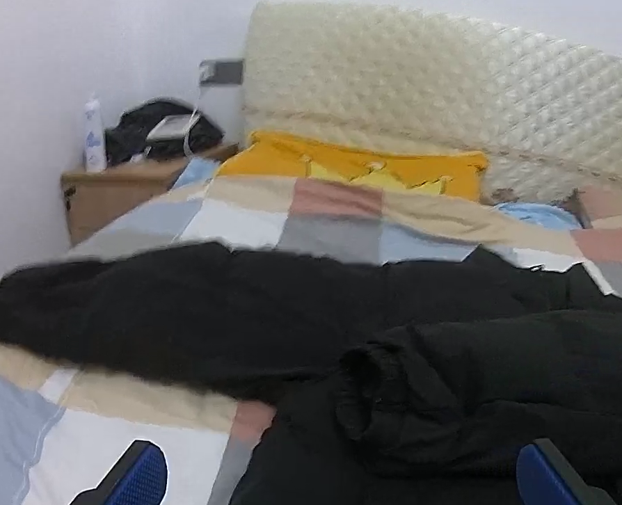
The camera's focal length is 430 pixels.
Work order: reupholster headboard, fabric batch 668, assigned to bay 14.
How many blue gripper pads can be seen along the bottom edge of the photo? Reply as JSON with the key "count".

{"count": 2}

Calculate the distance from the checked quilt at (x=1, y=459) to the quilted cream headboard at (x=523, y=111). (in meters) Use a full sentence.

The straight-line distance between the checked quilt at (x=1, y=459) and the quilted cream headboard at (x=523, y=111) is 1.269 m.

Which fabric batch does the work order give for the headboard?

The work order gives fabric batch 668.

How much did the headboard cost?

The photo doesn't show what the headboard cost, so I can't tell.

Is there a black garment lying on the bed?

Yes, a black garment is spread across the bed.

